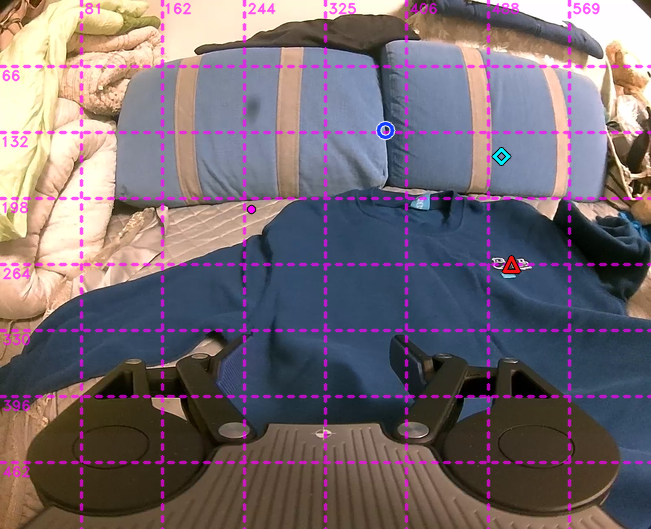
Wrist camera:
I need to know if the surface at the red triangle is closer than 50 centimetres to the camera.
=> yes
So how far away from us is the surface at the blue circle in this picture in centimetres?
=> approximately 54.8 centimetres
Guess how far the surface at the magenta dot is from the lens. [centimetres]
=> approximately 57.1 centimetres
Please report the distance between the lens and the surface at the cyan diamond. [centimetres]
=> approximately 50.9 centimetres
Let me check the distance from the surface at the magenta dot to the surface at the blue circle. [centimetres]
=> approximately 31.0 centimetres
